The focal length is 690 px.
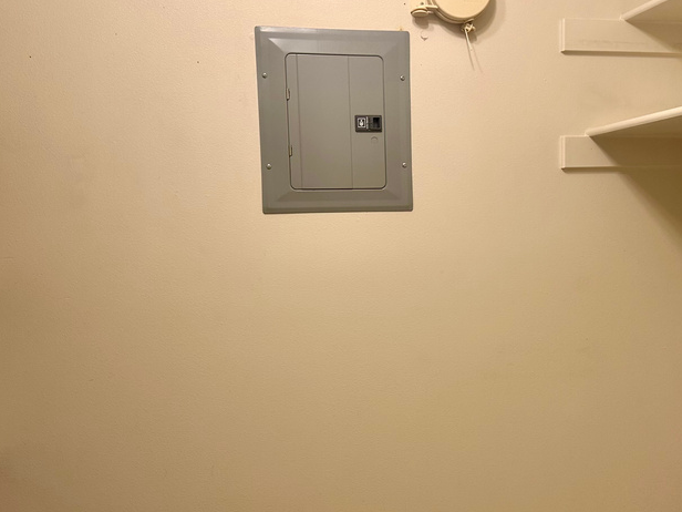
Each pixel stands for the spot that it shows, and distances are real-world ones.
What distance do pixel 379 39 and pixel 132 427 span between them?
3.91 feet

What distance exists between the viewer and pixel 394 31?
1852 millimetres

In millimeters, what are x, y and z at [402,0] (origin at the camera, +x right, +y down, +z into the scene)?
(166, -672, 1858)

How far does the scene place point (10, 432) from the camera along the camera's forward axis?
5.68 ft

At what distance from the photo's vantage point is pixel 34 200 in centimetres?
174

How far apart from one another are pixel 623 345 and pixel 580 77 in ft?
2.55

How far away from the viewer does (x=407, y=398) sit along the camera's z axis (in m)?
1.87

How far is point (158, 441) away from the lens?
5.85ft

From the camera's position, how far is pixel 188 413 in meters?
1.79

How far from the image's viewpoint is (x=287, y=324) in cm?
183

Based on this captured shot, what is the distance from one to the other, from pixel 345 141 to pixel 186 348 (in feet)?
2.24

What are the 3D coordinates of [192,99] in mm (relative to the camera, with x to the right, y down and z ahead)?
(-372, -392, 1793)

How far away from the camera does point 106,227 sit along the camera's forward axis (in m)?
1.77

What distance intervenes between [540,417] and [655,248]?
60 cm

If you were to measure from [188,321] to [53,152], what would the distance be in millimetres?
523

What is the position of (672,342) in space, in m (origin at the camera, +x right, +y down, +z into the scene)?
(0.98, 0.26, 1.96)

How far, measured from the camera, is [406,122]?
6.10 ft

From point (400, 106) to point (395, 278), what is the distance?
1.50 ft
